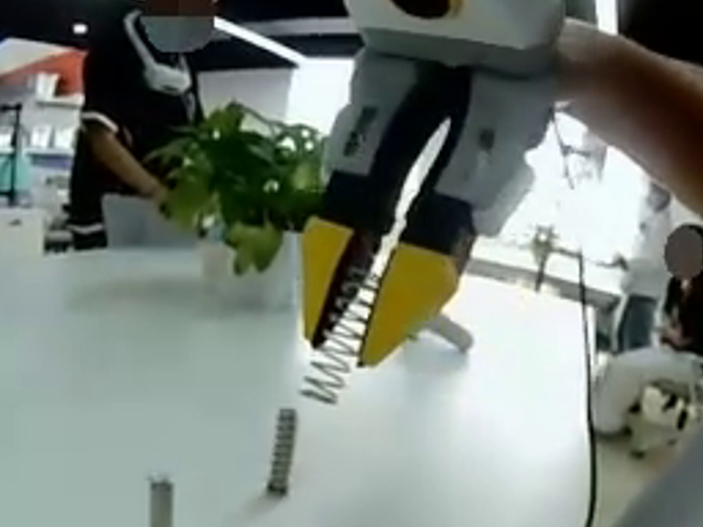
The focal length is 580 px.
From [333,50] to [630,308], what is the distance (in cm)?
417.1

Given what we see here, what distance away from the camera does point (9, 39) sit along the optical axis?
179.64 inches

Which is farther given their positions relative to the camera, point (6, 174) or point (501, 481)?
point (6, 174)

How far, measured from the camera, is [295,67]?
6.245 meters

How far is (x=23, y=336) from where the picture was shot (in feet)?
2.075

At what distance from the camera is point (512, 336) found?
108.7 centimetres

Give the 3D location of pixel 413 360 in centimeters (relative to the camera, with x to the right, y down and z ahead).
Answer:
(8.2, 12.8, 76.1)

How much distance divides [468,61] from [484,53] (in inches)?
0.45

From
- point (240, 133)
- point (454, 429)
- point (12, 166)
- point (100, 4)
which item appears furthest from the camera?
point (100, 4)

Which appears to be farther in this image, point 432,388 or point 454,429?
point 432,388

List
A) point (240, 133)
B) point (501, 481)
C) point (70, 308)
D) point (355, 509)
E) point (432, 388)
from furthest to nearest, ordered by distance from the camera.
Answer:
point (240, 133), point (70, 308), point (432, 388), point (501, 481), point (355, 509)

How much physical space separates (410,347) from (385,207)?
626mm

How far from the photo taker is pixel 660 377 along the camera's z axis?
288.9 cm

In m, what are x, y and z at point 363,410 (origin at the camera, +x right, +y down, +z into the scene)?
(0.012, 0.141, 0.546)

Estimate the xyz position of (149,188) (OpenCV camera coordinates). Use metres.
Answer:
(-0.542, -0.229, 1.534)

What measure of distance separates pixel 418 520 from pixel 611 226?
12.874ft

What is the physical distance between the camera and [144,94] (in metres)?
1.554

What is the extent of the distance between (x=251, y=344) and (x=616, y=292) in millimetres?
3341

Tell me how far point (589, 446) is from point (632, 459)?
2830 mm

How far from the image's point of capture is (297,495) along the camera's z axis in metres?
0.362

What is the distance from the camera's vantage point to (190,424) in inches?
17.79

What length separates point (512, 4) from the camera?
0.187 m

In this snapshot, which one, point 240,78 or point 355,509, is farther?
point 240,78
